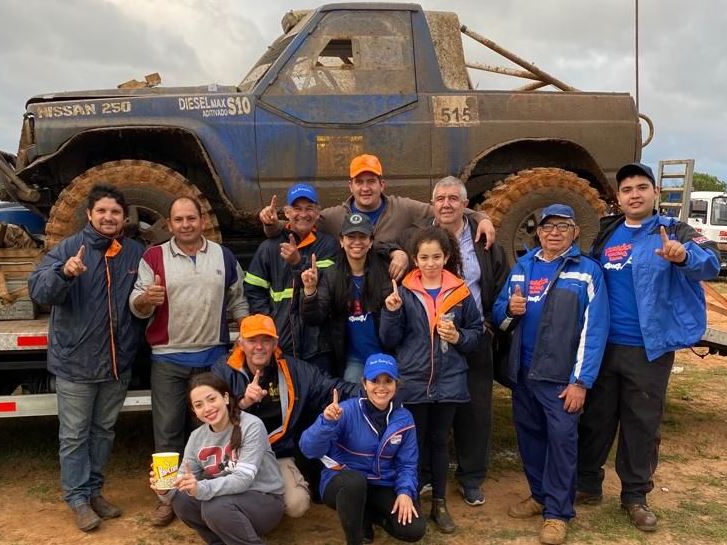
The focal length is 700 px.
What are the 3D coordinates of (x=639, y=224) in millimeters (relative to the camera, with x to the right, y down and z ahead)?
(1488, -259, 3791)

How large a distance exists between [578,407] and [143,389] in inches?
98.2

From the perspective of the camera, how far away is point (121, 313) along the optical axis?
3.73 m

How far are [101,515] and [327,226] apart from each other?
205cm

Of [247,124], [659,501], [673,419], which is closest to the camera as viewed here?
[659,501]

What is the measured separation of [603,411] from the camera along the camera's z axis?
13.0 feet

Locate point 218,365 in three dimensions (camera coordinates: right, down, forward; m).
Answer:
(-0.75, 0.48, 3.63)

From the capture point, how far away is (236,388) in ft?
11.6

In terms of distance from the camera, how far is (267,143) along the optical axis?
5039 mm

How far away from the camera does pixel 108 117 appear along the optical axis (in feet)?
15.8

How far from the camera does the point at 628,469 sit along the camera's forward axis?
154 inches

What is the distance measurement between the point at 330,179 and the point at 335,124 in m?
0.40

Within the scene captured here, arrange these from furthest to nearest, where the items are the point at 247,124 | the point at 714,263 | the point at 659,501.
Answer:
the point at 247,124, the point at 659,501, the point at 714,263

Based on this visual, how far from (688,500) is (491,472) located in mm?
1202

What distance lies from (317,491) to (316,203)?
1576mm

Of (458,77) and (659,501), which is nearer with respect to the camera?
(659,501)

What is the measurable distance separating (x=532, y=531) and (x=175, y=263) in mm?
2419

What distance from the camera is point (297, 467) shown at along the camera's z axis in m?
3.80

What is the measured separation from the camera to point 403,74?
5225 millimetres

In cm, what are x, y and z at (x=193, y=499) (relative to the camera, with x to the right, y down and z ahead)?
(-80, 106, 328)

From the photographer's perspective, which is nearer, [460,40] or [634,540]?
[634,540]

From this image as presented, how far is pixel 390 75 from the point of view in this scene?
5204 mm

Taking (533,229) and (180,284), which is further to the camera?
(533,229)
